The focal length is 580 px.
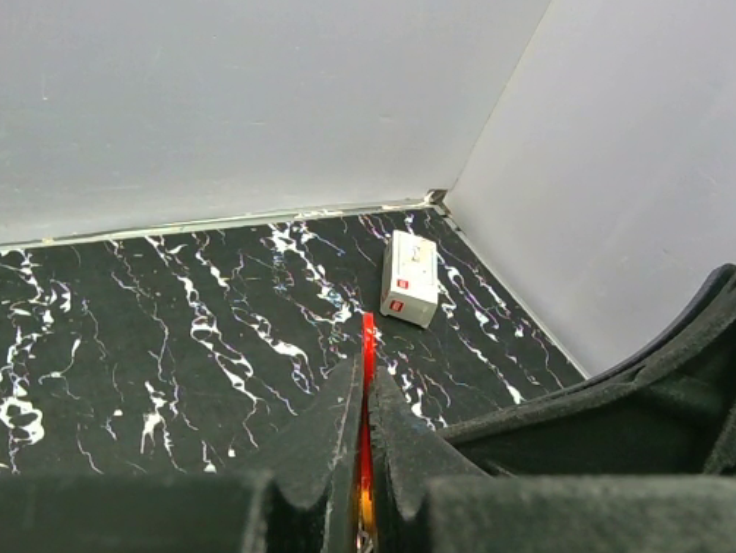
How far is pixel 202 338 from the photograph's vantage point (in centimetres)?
50.7

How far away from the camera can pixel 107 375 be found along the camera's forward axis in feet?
1.474

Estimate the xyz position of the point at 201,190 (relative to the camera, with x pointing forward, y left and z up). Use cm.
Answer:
(62.2, 17.9, 9.1)

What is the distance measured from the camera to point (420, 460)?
3.32 inches

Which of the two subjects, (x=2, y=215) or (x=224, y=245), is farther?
(x=224, y=245)

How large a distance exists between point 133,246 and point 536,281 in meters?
0.485

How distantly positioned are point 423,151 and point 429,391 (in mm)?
358

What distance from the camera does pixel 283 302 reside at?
57.5cm

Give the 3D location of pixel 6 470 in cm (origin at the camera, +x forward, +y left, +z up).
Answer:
(37.1, 24.0, -12.8)

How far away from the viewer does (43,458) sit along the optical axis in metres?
0.385

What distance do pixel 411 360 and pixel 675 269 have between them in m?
0.293

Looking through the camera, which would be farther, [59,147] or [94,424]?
[59,147]

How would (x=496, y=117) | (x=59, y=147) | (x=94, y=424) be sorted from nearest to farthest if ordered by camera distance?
(x=94, y=424)
(x=59, y=147)
(x=496, y=117)

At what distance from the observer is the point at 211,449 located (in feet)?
1.416

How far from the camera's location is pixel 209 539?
0.031m

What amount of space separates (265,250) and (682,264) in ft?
1.434

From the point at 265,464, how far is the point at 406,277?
20.98 inches

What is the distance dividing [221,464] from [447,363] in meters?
0.257

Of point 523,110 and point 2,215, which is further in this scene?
point 523,110

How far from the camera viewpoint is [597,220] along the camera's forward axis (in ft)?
2.181

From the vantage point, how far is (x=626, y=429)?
141 millimetres

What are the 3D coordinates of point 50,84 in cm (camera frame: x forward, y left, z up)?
(47.4, 25.9, 15.7)

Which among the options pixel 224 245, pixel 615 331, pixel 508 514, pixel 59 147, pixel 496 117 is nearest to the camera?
pixel 508 514
